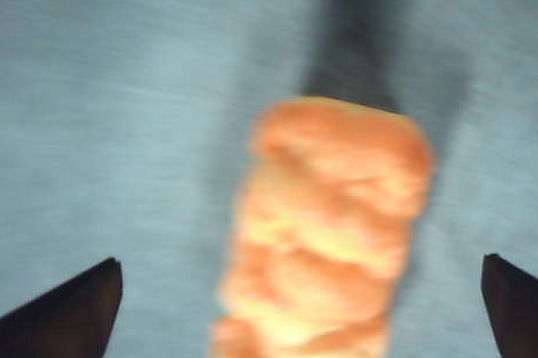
1. What is the distance that the fingertips are from the bread @ (321, 254) (cm)?
2.5
